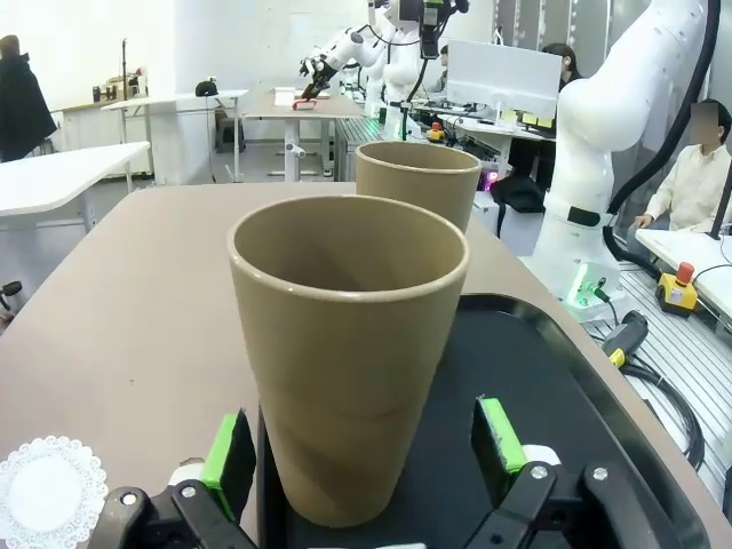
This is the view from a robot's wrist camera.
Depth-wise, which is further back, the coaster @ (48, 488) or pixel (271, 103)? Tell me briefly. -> Farther: pixel (271, 103)
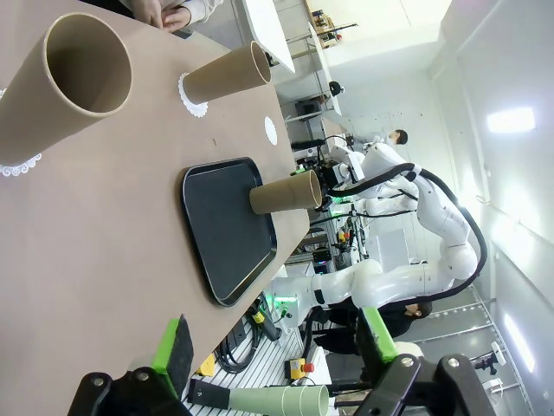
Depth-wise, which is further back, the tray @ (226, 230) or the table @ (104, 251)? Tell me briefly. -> Farther: the tray
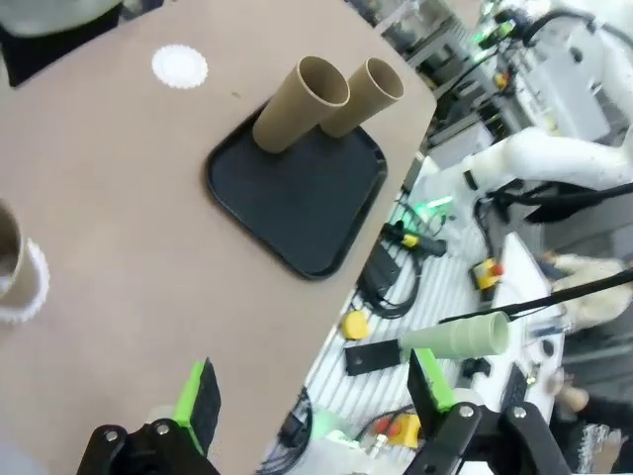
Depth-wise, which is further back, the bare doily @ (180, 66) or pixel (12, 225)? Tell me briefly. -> Farther: the bare doily @ (180, 66)
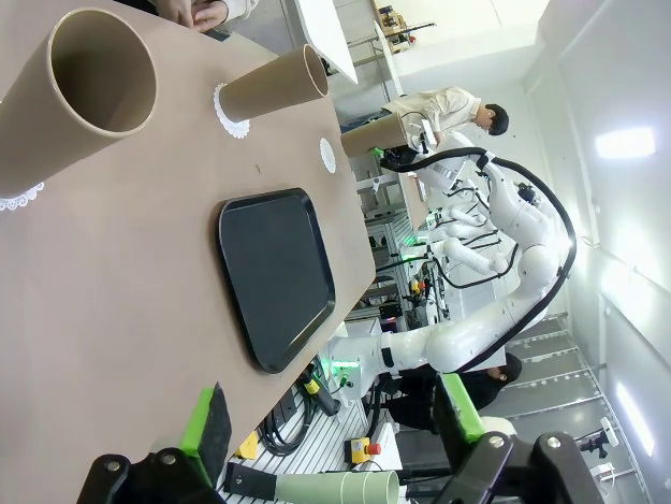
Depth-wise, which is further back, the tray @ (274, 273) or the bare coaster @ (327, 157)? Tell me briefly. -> Farther: the bare coaster
